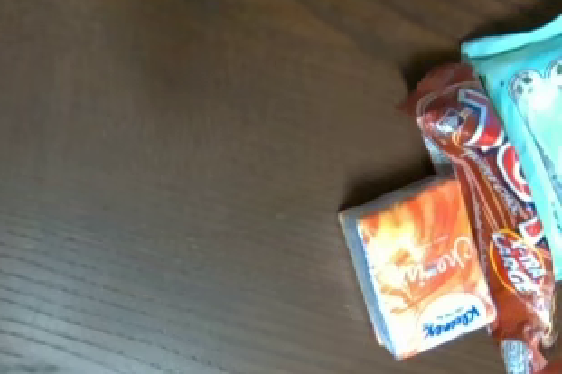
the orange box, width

About 53 mm.

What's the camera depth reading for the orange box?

Roughly 259 mm.

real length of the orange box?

That's around 75 mm.

